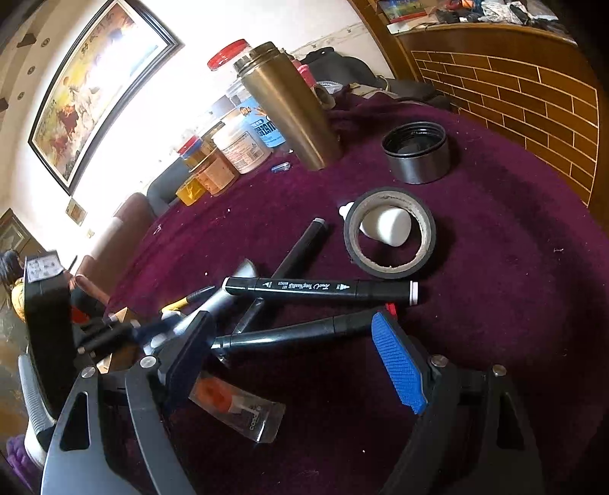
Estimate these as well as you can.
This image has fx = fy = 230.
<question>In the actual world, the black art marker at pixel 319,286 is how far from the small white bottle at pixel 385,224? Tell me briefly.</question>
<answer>About 2 inches, straight-line.</answer>
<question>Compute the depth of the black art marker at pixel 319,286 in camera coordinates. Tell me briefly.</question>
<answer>Roughly 6 inches from the viewpoint.</answer>
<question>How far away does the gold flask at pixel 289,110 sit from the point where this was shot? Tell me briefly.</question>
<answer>About 10 inches.</answer>
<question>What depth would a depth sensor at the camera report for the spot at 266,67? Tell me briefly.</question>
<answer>8 inches, roughly.</answer>
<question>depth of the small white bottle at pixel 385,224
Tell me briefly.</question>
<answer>Maybe 6 inches.</answer>
